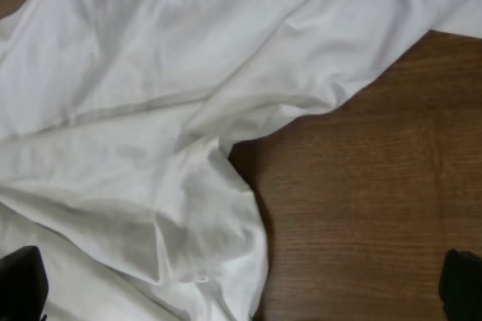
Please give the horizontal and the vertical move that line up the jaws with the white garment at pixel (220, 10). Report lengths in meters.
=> Left: 0.020 m, up: 0.026 m.
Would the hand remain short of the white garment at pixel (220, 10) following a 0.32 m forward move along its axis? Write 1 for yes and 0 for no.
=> 0
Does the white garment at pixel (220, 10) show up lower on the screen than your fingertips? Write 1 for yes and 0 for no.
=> 0.
